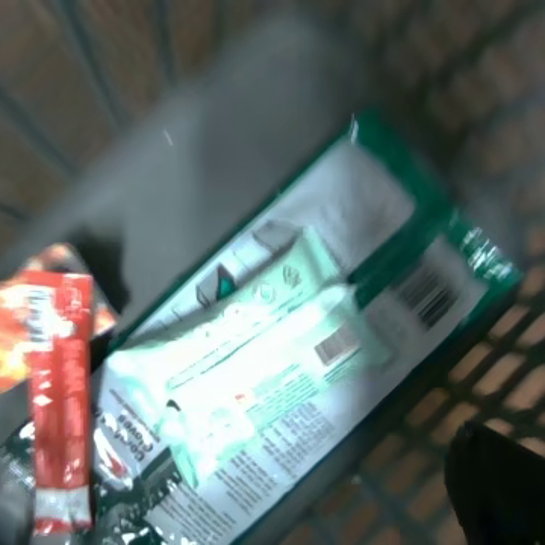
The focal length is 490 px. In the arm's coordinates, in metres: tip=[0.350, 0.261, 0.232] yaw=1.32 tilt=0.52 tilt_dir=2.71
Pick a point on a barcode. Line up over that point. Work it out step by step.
Barcode: at (426, 292)
Going straight down, the gripper lands at: (175, 354)
Error right in the picture: about 0.149 m
Error up in the picture: about 0.034 m
Picture right, in the arm's axes = (cos(yaw), sin(yaw)) = (cos(1.32), sin(1.32)) = (0.248, 0.969)
Picture up, in the arm's axes = (-sin(yaw), cos(yaw)) = (-0.969, 0.248)
Move = error right * picture right + error up * picture up = 0.149 * (0.248, 0.969) + 0.034 * (-0.969, 0.248) = (0.004, 0.153) m
Target = tip + move = (0.350, 0.261) + (0.004, 0.153) = (0.354, 0.414) m
Length of the move = sqrt(0.004^2 + 0.153^2) = 0.153 m
Lined up before moving (within 0.02 m)? 0.153 >= 0.02, so no
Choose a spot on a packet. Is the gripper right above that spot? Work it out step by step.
Packet: at (56, 292)
Going straight down, the gripper lands at: (175, 354)
Error right in the picture: about -0.061 m
Error up in the picture: about 0.032 m
Picture right, in the arm's axes = (cos(yaw), sin(yaw)) = (cos(1.32), sin(1.32)) = (0.248, 0.969)
Picture up, in the arm's axes = (-sin(yaw), cos(yaw)) = (-0.969, 0.248)
Move = error right * picture right + error up * picture up = -0.061 * (0.248, 0.969) + 0.032 * (-0.969, 0.248) = (-0.046, -0.051) m
Target = tip + move = (0.350, 0.261) + (-0.046, -0.051) = (0.304, 0.210) m
Length of the move = sqrt((-0.046)^2 + (-0.051)^2) = 0.069 m
Lined up (within 0.02 m)? 0.069 >= 0.02, so no
